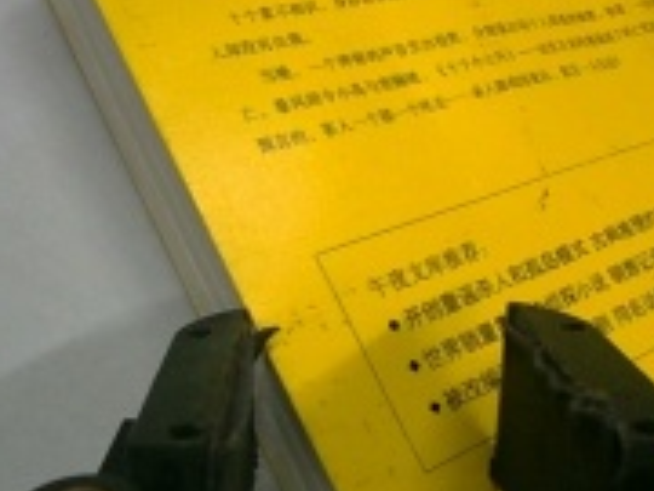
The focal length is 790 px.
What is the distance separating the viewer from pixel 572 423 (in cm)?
7.4

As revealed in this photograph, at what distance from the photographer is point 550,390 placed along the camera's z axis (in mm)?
78

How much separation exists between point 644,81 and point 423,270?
79mm

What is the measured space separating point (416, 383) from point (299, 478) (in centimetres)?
1.8

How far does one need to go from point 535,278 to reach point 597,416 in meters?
0.045

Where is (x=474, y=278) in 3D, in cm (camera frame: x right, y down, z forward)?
(2.0, 0.5, 10.7)

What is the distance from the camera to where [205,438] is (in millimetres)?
65

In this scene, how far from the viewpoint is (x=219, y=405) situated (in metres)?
0.070

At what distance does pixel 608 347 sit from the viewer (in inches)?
3.28

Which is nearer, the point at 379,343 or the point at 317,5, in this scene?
the point at 379,343

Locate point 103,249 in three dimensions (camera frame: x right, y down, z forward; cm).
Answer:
(-3.3, 0.1, 11.8)

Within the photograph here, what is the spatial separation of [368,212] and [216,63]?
28mm

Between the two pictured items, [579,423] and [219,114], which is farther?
[219,114]

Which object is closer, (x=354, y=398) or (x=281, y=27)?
(x=354, y=398)

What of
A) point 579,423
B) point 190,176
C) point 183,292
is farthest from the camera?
point 183,292

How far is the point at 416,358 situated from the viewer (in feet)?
0.322

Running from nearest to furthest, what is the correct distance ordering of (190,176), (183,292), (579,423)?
1. (579,423)
2. (190,176)
3. (183,292)

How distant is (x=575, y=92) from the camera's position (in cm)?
14.2

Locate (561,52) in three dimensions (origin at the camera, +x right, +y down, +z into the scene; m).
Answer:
(0.042, -0.035, 0.147)

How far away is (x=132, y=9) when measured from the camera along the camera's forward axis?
105 millimetres

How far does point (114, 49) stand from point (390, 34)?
0.044m

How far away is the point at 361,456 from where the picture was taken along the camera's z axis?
89mm

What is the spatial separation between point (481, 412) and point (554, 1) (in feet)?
0.298
